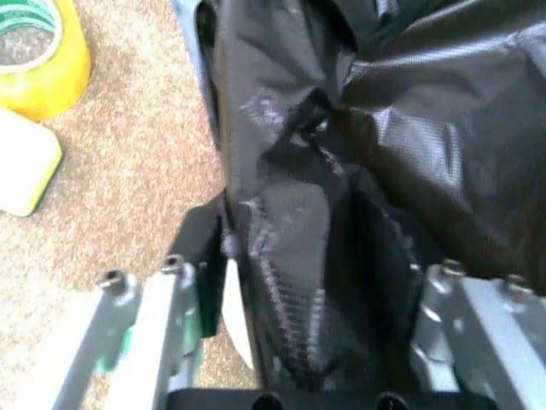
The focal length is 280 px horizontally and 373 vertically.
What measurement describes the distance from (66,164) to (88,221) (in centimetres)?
5.7

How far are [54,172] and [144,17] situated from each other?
0.632ft

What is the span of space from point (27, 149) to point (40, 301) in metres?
0.12

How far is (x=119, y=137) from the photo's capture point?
0.33m

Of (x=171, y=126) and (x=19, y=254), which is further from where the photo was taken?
(x=171, y=126)

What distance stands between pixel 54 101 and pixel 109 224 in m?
0.12

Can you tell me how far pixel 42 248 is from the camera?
0.928 feet

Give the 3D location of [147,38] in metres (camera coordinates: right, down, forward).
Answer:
(-0.167, -0.170, 0.370)

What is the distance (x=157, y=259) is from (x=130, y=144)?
0.365 ft

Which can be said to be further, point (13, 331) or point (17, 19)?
point (17, 19)

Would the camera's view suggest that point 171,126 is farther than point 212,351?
Yes

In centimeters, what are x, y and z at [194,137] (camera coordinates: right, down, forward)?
(-9.9, -6.7, 35.9)

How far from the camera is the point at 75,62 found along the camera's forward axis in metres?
0.31

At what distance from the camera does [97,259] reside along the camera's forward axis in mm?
294

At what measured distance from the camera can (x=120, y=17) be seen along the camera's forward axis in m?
0.37

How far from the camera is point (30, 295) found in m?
0.27

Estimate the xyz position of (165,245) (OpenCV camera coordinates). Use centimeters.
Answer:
(-12.1, 3.4, 31.7)

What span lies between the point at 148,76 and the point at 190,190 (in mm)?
129

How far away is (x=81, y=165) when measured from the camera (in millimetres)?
312

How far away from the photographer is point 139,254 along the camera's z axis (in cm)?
30.7

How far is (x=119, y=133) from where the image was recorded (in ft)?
1.09
